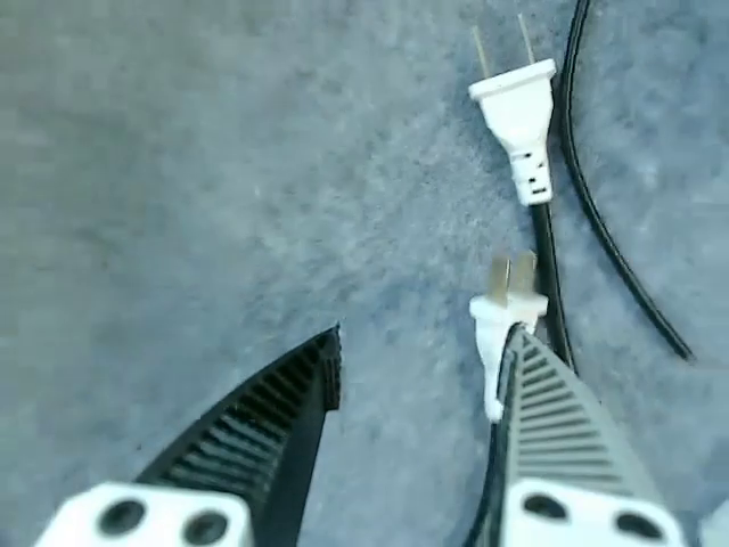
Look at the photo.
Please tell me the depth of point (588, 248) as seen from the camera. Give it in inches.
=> 6.8
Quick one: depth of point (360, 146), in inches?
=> 7.8
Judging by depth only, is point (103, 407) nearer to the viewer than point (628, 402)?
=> No.
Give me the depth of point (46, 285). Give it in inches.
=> 10.1
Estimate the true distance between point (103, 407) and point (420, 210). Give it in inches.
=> 7.3
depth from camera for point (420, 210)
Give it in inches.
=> 7.6
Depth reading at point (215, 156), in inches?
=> 8.6
